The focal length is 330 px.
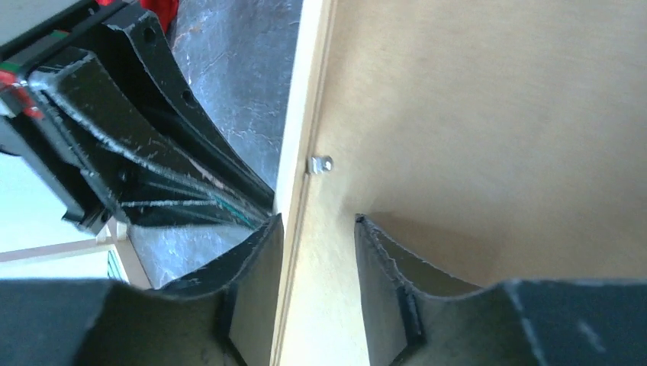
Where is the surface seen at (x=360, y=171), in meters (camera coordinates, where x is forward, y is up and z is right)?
(0.156, 0.006, 0.018)

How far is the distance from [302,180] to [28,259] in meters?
0.488

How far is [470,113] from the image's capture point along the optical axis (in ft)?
0.392

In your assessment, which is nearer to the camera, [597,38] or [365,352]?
[597,38]

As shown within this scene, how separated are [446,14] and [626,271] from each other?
10.1cm

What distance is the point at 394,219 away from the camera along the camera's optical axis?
0.474 feet

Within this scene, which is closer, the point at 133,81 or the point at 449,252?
the point at 449,252

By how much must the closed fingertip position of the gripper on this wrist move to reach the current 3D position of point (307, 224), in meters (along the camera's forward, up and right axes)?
(0.037, -0.006, -0.006)

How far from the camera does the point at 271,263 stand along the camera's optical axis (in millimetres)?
106

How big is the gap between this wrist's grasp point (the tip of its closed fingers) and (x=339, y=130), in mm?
47

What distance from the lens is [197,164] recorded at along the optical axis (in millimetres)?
161

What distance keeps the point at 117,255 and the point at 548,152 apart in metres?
0.561

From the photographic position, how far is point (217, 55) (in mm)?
276

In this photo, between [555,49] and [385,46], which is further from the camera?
[385,46]

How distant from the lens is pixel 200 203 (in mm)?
177

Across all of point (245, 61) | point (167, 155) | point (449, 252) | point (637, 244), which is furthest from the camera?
point (245, 61)

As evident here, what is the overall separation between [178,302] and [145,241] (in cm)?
48.1

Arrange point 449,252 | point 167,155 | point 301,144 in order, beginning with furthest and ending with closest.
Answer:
1. point 301,144
2. point 167,155
3. point 449,252

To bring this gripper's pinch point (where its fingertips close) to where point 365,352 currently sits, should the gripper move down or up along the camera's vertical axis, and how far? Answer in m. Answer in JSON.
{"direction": "down", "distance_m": 0.065}

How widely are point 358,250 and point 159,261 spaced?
0.372 m

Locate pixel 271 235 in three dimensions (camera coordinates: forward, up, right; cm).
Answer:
(11.4, -1.8, -1.7)

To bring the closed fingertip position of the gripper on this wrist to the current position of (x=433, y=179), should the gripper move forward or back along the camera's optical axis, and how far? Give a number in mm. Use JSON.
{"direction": "back", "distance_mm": 18}

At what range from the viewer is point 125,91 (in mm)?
151

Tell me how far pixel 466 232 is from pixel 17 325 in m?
0.123

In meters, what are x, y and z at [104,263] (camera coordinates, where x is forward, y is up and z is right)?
(0.661, -0.160, -0.438)

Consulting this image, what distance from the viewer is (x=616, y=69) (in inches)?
3.58

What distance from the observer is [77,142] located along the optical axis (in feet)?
0.431
